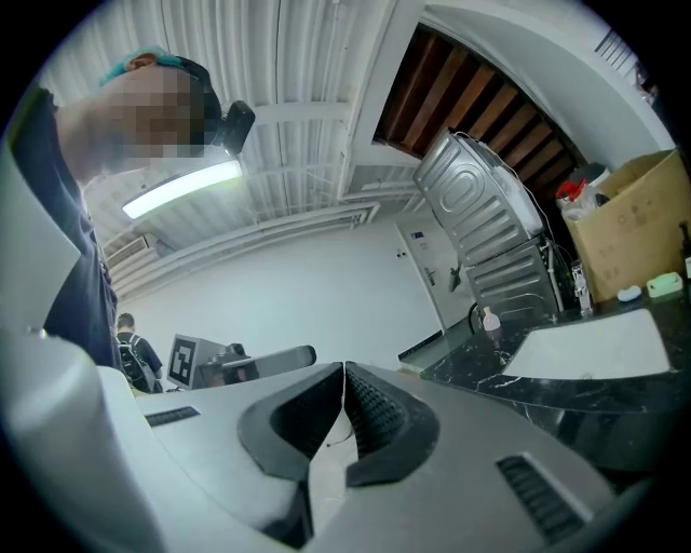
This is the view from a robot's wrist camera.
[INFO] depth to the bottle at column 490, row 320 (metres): 0.608
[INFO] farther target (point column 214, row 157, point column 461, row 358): point column 214, row 157
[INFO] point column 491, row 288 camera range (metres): 0.833
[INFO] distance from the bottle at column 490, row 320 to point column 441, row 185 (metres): 0.918
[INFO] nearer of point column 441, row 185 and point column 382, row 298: point column 441, row 185
